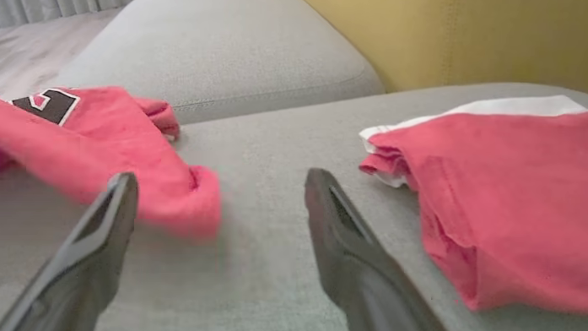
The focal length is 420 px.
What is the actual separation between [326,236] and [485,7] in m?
0.546

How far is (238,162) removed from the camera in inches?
12.88

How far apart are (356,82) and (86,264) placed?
569mm

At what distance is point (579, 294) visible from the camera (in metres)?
0.188

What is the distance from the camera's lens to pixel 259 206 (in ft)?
0.906

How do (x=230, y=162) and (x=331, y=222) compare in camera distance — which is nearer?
(x=331, y=222)

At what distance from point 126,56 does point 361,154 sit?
0.509 meters

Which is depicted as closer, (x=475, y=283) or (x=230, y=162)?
(x=475, y=283)

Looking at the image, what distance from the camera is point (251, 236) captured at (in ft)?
0.826

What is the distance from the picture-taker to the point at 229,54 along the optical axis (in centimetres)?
63.5

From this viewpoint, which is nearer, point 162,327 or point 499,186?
point 162,327

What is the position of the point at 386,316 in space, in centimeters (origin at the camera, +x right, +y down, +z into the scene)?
(1.5, 2.5, 7.4)

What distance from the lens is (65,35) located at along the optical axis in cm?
259.5

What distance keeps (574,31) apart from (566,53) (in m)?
0.028

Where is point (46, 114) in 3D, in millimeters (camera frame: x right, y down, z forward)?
(-186, -38, 287)

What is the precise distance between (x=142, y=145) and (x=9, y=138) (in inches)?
3.22

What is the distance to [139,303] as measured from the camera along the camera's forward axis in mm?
210

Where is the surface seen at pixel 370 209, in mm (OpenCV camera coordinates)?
(46, 27, 272)

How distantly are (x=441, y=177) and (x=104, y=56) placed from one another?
65.8 cm

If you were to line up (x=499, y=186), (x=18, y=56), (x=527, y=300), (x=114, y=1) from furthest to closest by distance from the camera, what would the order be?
1. (x=114, y=1)
2. (x=18, y=56)
3. (x=499, y=186)
4. (x=527, y=300)

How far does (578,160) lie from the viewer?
0.270 m

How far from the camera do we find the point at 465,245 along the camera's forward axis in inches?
7.64

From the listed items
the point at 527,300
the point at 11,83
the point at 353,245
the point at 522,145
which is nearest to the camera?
the point at 353,245
